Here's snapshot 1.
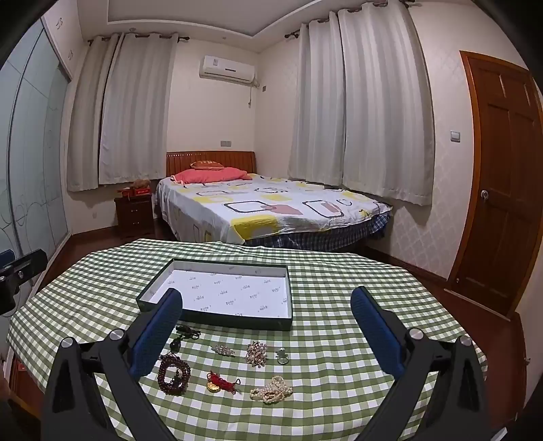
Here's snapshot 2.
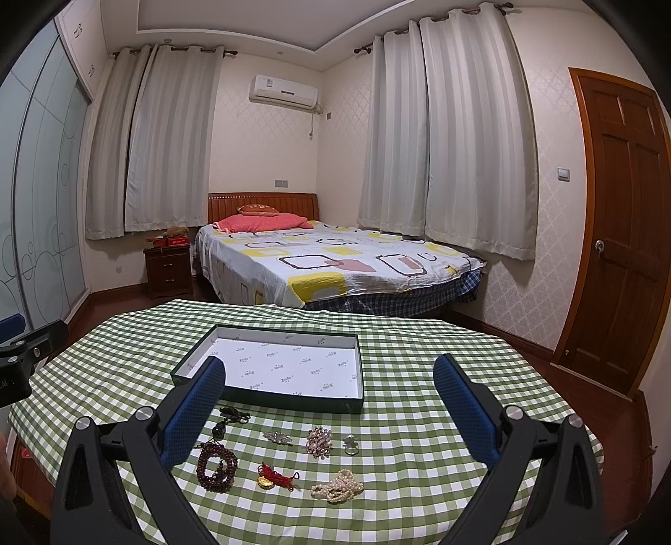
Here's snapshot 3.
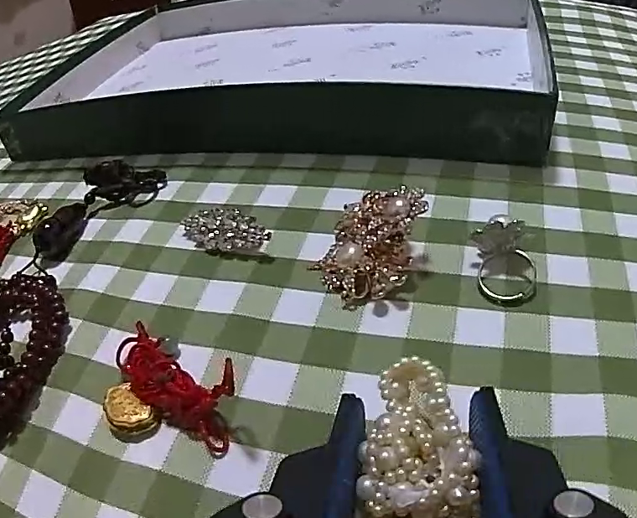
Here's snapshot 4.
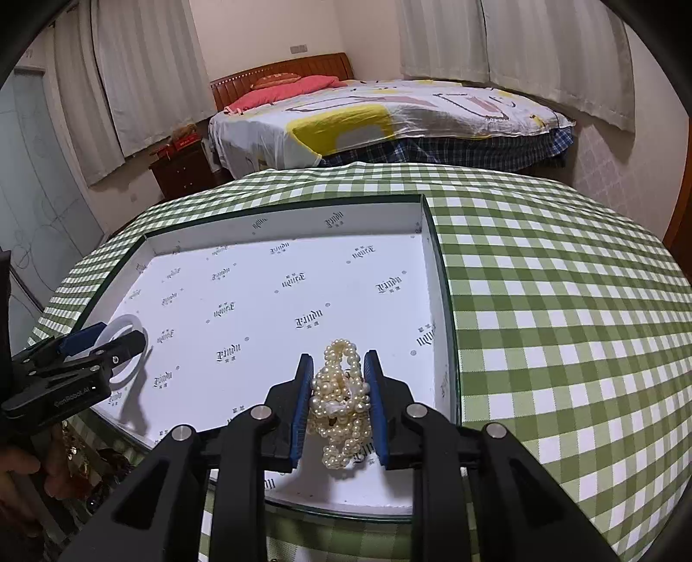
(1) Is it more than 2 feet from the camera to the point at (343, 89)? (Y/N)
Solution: Y
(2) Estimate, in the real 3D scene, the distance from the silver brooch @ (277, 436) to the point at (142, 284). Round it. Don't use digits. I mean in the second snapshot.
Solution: nine feet
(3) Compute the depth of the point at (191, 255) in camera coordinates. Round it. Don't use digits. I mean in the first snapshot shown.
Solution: two feet
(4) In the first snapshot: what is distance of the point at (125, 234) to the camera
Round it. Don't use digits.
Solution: seven feet
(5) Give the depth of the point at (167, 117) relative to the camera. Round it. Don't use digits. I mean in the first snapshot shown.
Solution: seven feet
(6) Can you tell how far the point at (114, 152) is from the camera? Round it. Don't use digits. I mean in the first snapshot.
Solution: six feet
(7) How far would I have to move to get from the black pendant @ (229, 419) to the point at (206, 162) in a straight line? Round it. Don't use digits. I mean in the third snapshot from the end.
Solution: eight feet
